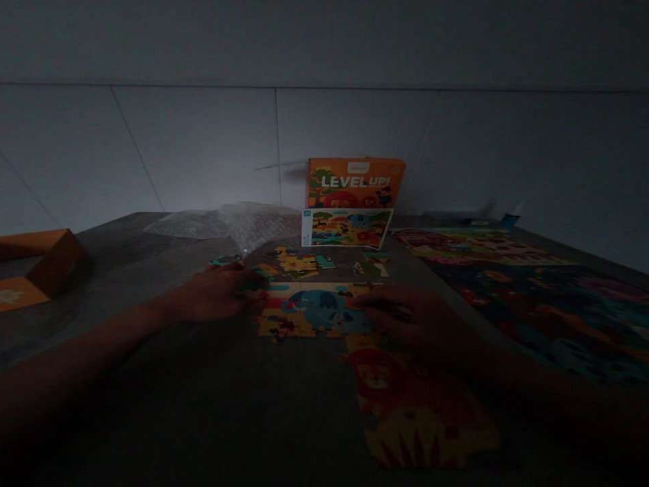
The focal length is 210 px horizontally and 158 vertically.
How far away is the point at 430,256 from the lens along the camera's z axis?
45.9 cm

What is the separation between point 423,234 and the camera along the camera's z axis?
0.576m

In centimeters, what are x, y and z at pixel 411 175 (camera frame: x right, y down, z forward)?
(26.4, -27.5, 66.4)

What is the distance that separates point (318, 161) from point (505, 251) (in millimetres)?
487

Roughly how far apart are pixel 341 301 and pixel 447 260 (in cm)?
27.0

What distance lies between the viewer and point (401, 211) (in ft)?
2.352

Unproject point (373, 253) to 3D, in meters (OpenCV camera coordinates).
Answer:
(0.104, 0.029, 0.459)

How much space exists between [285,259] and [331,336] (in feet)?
0.685

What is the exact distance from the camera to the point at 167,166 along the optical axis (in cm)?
58.4

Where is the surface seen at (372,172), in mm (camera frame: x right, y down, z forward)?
(99, -194, 445)

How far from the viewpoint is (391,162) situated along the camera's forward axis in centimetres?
44.0

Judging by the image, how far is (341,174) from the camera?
17.25 inches

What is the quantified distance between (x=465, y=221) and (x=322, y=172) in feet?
1.708

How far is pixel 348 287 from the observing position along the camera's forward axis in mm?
336

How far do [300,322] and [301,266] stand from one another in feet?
0.475

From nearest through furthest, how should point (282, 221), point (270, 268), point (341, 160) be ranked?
point (270, 268), point (341, 160), point (282, 221)

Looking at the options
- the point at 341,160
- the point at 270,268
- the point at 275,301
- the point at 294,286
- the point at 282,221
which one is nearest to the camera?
the point at 275,301

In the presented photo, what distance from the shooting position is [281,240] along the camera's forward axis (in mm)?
495

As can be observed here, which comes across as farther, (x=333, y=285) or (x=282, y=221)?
(x=282, y=221)

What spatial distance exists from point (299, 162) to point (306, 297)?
21.15 inches

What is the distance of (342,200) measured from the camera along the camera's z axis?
47.6 cm

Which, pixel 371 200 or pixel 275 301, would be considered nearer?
pixel 275 301
